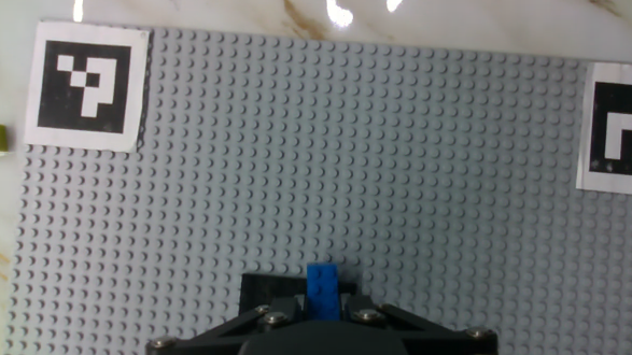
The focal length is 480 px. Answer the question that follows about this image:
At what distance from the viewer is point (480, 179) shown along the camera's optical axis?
0.884 feet

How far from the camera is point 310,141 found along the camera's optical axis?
27.5cm

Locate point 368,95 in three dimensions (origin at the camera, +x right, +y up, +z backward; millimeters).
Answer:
(30, 47, -274)

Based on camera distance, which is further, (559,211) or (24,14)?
(24,14)

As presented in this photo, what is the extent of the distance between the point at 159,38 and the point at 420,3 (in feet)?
0.493

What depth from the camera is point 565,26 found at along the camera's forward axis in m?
0.269

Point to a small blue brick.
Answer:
(324, 290)

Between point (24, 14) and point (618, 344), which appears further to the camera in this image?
point (24, 14)

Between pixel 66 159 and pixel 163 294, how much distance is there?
0.095 meters

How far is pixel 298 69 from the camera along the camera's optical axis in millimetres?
276

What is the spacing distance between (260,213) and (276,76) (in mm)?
78

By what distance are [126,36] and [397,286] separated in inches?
8.25

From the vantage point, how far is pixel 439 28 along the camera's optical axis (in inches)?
10.77

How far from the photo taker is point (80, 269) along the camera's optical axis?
0.926ft

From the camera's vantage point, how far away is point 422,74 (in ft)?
0.895

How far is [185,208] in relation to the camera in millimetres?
279

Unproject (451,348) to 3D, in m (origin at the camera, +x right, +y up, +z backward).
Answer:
(0.034, -0.043, -0.123)
